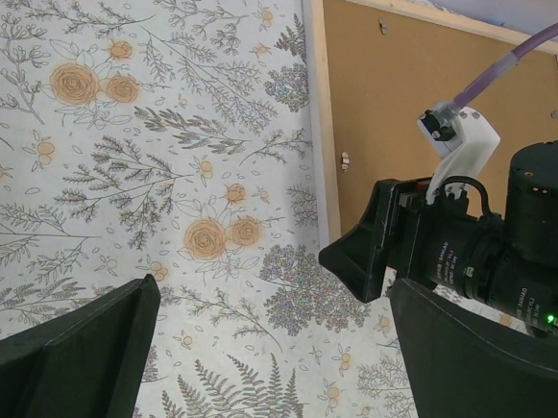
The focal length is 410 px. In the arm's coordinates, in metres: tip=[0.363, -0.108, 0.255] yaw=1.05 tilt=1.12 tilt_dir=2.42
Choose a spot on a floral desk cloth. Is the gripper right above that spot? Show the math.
Floral desk cloth: at (92, 159)
Spot straight below the gripper: (172, 302)
Error right in the picture ≈ -0.076 m
Error up in the picture ≈ 0.123 m
Picture right, in the arm's axes = (cos(yaw), sin(yaw)) = (cos(1.05), sin(1.05)) = (0.498, 0.867)
Picture up, in the arm's axes = (-sin(yaw), cos(yaw)) = (-0.867, 0.498)
Move = error right × picture right + error up × picture up = -0.076 × (0.498, 0.867) + 0.123 × (-0.867, 0.498) = (-0.144, -0.005) m
Target = tip + move = (0.363, -0.108) + (-0.144, -0.005) = (0.219, -0.113) m
Distance to move = √((-0.144)² + (-0.005)²) = 0.144 m
Lined up (within 0.02 m)? 0.144 ≥ 0.02, so no
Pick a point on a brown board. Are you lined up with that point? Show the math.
Brown board: at (400, 70)
Spot straight below the gripper: (172, 302)
Error right in the picture ≈ 0.257 m
Error up in the picture ≈ 0.286 m
Picture right, in the arm's axes = (cos(yaw), sin(yaw)) = (cos(1.05), sin(1.05)) = (0.498, 0.867)
Picture up, in the arm's axes = (-sin(yaw), cos(yaw)) = (-0.867, 0.498)
Move = error right × picture right + error up × picture up = 0.257 × (0.498, 0.867) + 0.286 × (-0.867, 0.498) = (-0.120, 0.365) m
Target = tip + move = (0.363, -0.108) + (-0.120, 0.365) = (0.243, 0.257) m
Distance to move = √((-0.120)² + 0.365²) = 0.384 m
Lined up (within 0.02 m)? 0.384 ≥ 0.02, so no
